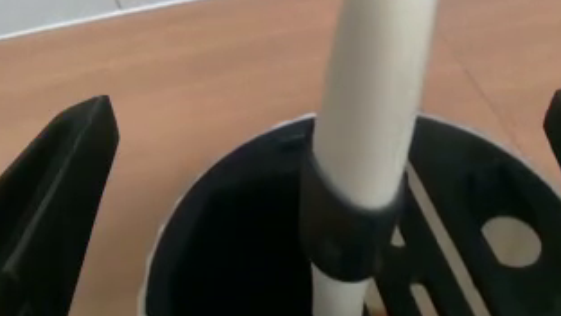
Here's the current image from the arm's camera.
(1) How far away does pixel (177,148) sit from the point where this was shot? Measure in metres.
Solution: 0.507 metres.
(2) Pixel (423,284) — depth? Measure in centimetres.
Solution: 18.6 centimetres.
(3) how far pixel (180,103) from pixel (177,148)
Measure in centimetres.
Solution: 5.9 centimetres.
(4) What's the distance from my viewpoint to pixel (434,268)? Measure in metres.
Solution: 0.188 metres.
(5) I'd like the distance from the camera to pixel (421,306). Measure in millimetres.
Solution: 179 millimetres.
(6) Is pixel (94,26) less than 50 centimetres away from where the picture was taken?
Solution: No.
